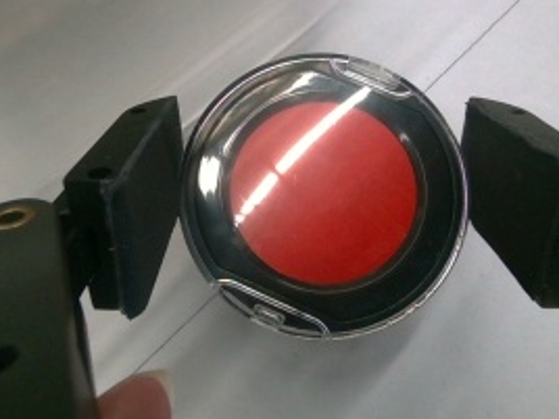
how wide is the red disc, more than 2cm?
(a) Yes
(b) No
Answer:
(a) Yes
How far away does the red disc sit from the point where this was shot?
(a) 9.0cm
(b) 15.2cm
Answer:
(a) 9.0cm
